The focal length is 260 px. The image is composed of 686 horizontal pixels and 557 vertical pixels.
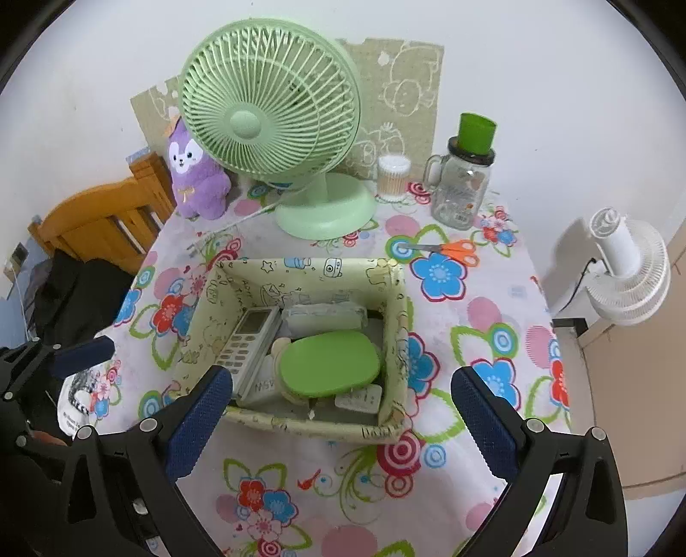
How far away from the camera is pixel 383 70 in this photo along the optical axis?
30.6 cm

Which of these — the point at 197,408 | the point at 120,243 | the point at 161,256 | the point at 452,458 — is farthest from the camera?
the point at 120,243

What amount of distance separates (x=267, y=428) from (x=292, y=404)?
9.2cm

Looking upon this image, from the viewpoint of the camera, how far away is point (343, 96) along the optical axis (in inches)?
7.54

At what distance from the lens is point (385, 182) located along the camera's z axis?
41.6 centimetres

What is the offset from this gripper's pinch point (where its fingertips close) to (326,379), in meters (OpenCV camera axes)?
(-0.014, 0.039, 0.095)

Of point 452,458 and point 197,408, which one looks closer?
point 197,408

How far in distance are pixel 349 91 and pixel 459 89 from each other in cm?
27.8

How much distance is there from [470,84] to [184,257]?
582 mm

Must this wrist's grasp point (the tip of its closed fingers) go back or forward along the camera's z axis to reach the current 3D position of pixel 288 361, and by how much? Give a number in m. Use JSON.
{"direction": "forward", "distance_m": 0.112}

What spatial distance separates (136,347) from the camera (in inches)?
12.29

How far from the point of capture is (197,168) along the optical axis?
37.5cm

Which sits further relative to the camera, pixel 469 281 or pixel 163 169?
pixel 163 169

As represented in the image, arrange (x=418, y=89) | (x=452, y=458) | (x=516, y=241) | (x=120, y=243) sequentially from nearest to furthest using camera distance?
(x=452, y=458) → (x=418, y=89) → (x=516, y=241) → (x=120, y=243)

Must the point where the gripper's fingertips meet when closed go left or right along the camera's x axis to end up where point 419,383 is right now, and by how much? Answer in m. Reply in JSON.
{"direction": "right", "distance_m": 0.086}

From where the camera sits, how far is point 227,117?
202mm

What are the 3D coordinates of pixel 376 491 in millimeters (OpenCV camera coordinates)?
(36, 201, 210)

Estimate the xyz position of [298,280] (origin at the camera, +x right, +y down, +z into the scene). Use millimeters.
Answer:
(-43, -12, 264)

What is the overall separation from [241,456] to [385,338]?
0.204 metres

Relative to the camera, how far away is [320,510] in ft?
0.658

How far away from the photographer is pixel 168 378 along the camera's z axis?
0.286 meters

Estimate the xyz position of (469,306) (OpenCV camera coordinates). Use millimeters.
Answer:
(170, 18, 319)

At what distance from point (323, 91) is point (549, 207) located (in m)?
0.601

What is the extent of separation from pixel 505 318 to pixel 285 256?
32.9cm

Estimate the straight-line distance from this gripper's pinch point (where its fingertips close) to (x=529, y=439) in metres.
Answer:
0.093

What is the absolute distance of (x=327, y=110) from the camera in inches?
7.85

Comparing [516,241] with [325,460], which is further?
[516,241]
